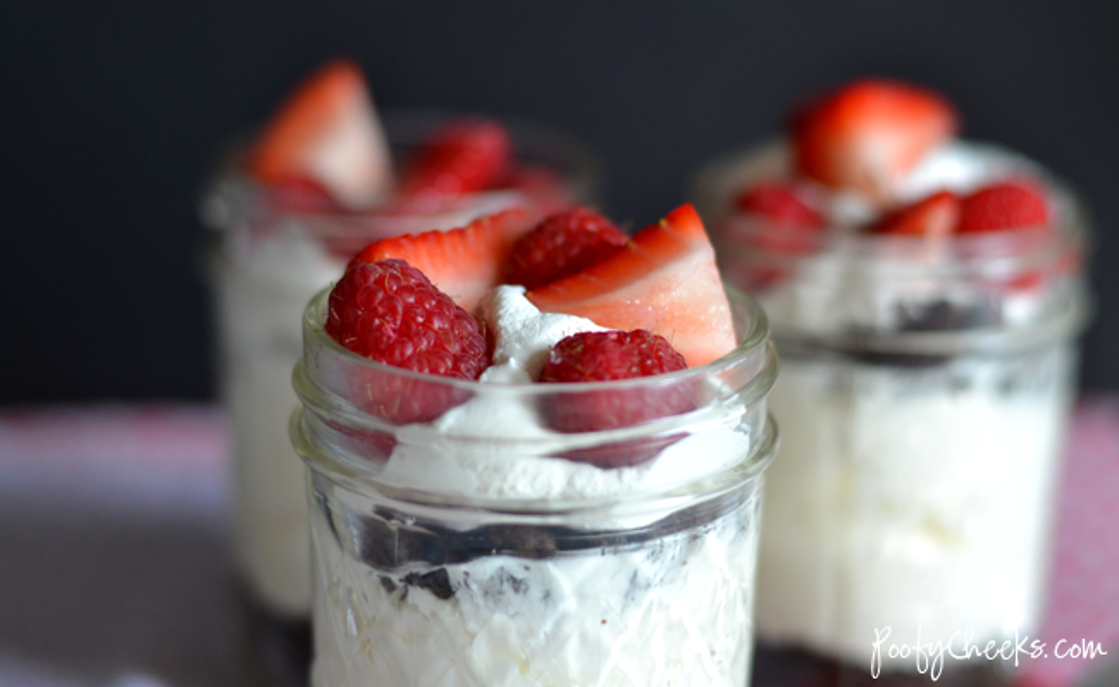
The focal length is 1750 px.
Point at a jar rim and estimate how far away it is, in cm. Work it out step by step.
Position in the image: (357, 469)
Opposite edges: (295, 417), (763, 407)
Size in the image = sqrt((763 - 295)^2 + (417 - 407)^2) = 468 px
Actual size: about 6.7 cm
Distance = focal length * actual size / size in the image = 1750 * 6.7 / 468 = 25.1 cm
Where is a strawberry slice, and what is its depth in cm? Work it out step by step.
Position in the image: (655, 290)
Opposite edges: (529, 291), (725, 295)
Size in the image = sqrt((725 - 529)^2 + (295 - 291)^2) = 196 px
Actual size: about 2.9 cm
Distance = focal length * actual size / size in the image = 1750 * 2.9 / 196 = 25.9 cm
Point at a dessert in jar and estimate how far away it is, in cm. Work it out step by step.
Position in the image: (312, 247)
Opposite edges: (245, 582), (415, 112)
Size in the image = sqrt((415 - 245)^2 + (582 - 112)^2) = 500 px
Actual size: about 10.4 cm
Distance = focal length * actual size / size in the image = 1750 * 10.4 / 500 = 36.4 cm
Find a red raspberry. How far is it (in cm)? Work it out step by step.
Position in the image: (403, 340)
Opposite edges: (352, 267), (451, 405)
Size in the image = sqrt((451 - 352)^2 + (405 - 267)^2) = 170 px
Actual size: about 2.4 cm
Distance = focal length * actual size / size in the image = 1750 * 2.4 / 170 = 24.7 cm
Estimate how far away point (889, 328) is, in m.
0.33
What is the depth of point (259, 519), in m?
0.36
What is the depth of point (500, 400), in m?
0.24
